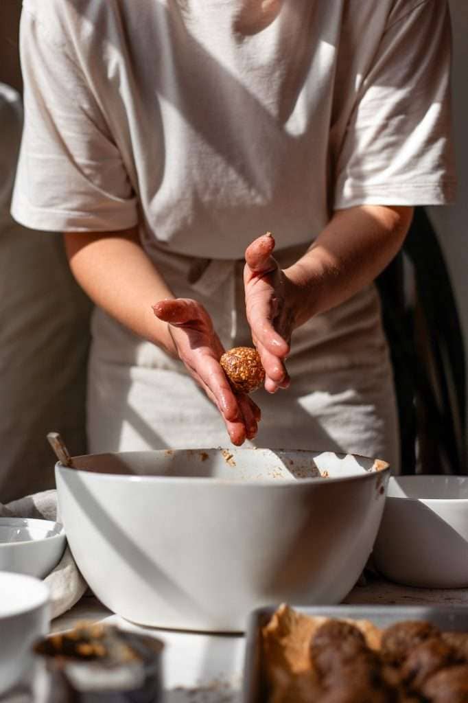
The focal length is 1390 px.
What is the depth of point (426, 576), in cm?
127.3
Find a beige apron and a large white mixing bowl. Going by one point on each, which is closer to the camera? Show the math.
Beige apron: pixel (290, 417), depth ≈ 167.8 cm
Large white mixing bowl: pixel (218, 530), depth ≈ 112.8 cm
Compare the depths: 112.8 < 167.8
Closer: large white mixing bowl
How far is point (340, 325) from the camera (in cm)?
170.5
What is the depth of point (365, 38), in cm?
159.4
